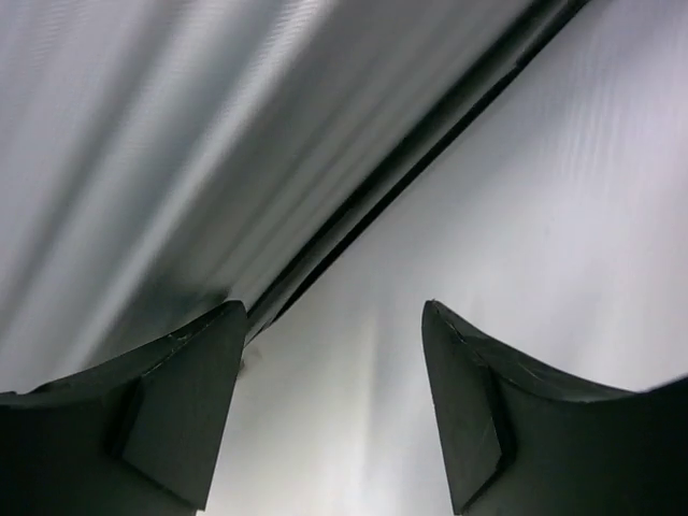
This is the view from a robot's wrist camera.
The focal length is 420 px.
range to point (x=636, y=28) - 24.5 centimeters.
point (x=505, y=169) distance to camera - 27.5 centimeters.
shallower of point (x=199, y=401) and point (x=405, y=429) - Point (x=199, y=401).
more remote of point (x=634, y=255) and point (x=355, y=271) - Point (x=355, y=271).
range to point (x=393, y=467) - 32.3 centimeters.
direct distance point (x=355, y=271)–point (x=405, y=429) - 12.5 centimeters.
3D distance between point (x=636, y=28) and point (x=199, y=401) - 30.5 centimeters.
